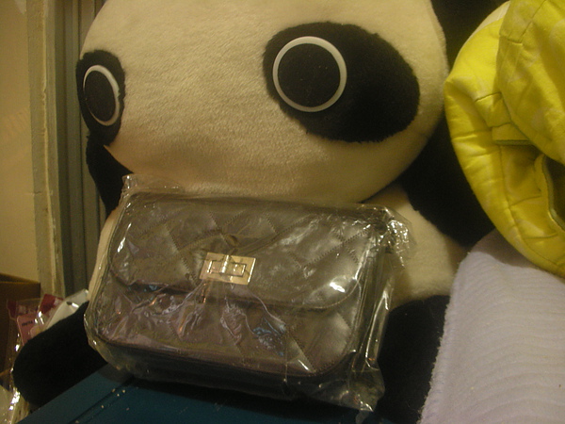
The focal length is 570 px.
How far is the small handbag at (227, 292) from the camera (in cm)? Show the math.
Endpoints: (100, 270), (389, 311)
Physical span ≈ 23.5 cm
Span in pixels = √((389 - 100)² + (311 - 270)²) = 292 px
Distance from the camera = focal length × physical span / span in pixels = 570 × 23.5 / 292 = 45.9 cm
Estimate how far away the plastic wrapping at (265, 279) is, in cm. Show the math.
Endpoints: (99, 269), (389, 310)
Physical span ≈ 23.6 cm
Span in pixels = √((389 - 99)² + (310 - 269)²) = 293 px
Distance from the camera = focal length × physical span / span in pixels = 570 × 23.6 / 293 = 45.9 cm
